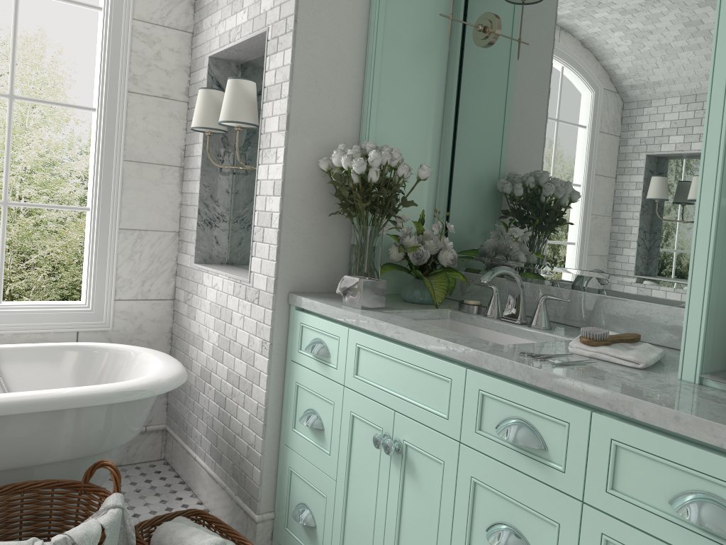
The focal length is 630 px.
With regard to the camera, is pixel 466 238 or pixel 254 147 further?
pixel 254 147

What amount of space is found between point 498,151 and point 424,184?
395 millimetres

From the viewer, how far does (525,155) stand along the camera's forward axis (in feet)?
8.33

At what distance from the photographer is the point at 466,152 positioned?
9.25ft

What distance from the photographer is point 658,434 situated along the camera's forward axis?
51.1 inches

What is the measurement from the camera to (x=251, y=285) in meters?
2.75

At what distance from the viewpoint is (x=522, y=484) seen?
1.58 meters

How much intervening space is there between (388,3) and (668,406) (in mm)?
2045

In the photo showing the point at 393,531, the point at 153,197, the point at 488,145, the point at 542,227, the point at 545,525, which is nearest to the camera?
the point at 545,525

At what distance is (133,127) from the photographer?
3369mm

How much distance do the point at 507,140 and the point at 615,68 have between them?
1.73 ft

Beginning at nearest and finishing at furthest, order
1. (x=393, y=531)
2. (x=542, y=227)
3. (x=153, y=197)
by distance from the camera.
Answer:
1. (x=393, y=531)
2. (x=542, y=227)
3. (x=153, y=197)

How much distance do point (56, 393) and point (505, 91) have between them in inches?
83.0

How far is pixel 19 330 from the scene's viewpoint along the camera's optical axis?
3.13 meters

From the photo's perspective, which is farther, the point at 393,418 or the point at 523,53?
the point at 523,53

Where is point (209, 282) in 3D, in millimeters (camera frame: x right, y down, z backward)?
(-770, 181, -3152)

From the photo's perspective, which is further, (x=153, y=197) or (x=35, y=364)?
(x=153, y=197)

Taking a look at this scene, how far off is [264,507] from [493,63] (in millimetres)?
2121

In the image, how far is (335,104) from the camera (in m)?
2.67

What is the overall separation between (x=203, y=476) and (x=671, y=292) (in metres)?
2.32

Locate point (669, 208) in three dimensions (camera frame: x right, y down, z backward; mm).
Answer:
(995, -122, -2038)

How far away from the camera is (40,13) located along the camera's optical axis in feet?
24.8

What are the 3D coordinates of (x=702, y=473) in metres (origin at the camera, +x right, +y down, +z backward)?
(0.66, 0.44, -1.22)
